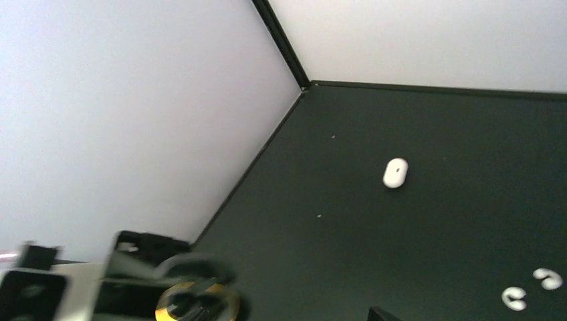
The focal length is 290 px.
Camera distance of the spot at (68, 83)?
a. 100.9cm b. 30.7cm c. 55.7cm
c. 55.7cm
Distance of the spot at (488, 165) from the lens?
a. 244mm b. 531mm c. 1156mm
b. 531mm
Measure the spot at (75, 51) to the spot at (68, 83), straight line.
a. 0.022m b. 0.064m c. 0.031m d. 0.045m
b. 0.064m
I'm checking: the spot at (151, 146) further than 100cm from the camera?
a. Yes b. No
b. No
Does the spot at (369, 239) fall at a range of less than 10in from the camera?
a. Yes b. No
b. No
